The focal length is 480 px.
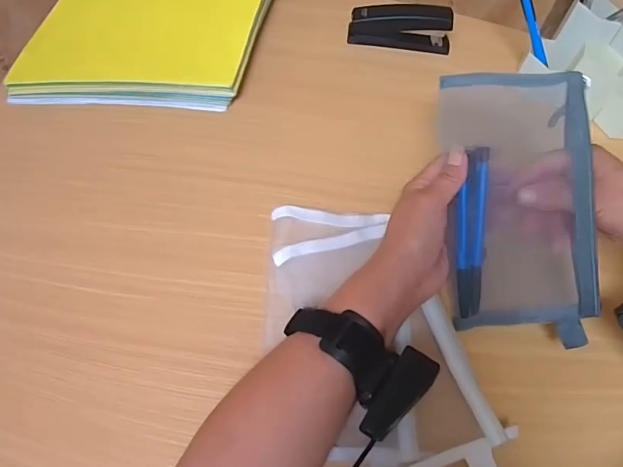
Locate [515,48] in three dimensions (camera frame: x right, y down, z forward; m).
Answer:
(0.240, -0.238, 0.530)

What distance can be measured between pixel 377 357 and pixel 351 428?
0.210 feet

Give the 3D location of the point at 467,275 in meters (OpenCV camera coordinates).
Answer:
(0.126, 0.034, 0.372)

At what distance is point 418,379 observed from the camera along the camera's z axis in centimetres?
32.7

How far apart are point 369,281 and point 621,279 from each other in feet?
0.81

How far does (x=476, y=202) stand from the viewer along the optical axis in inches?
14.42

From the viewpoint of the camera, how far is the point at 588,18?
419 millimetres

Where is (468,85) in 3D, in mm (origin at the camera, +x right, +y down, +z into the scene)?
(121, -121, 361)

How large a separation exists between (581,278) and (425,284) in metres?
0.12

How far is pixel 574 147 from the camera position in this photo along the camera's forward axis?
1.022 feet

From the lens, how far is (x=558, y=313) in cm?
33.4

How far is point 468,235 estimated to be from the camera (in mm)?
370

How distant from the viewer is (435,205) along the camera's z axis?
1.123 feet

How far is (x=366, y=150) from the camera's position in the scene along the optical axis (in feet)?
1.61

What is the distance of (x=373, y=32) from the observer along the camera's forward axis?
0.52 m
